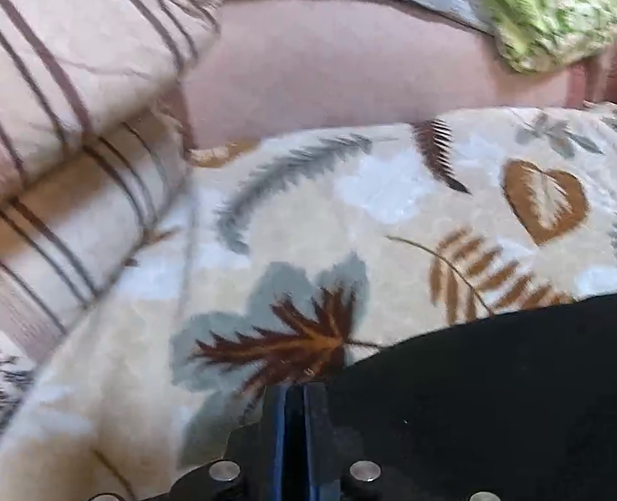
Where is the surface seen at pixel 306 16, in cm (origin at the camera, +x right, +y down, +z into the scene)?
(0.1, -28.8, 41.8)

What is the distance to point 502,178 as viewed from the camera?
0.377 metres

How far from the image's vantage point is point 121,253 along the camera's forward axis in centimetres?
26.1

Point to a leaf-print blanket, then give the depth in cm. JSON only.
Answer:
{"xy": [376, 209], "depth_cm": 33.0}

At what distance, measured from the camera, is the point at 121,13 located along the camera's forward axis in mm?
164

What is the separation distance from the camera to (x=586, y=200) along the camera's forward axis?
14.00 inches

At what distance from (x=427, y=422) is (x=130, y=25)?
23.0cm

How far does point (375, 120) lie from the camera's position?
1.630ft

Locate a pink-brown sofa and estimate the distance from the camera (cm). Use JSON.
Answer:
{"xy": [344, 62], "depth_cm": 45.1}

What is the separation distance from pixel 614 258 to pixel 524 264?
12.1 centimetres

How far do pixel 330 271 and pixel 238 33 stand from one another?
319 mm

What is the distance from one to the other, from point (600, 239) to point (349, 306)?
279mm

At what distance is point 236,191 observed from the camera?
354 mm

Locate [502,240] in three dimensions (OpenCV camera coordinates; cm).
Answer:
(16.4, -1.2, 30.3)

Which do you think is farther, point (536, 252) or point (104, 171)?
point (536, 252)

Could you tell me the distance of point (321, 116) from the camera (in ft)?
1.568

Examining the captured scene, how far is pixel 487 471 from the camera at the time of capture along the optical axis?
11.1 centimetres

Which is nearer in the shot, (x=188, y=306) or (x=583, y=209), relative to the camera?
(x=188, y=306)

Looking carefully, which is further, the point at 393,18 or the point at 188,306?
the point at 393,18
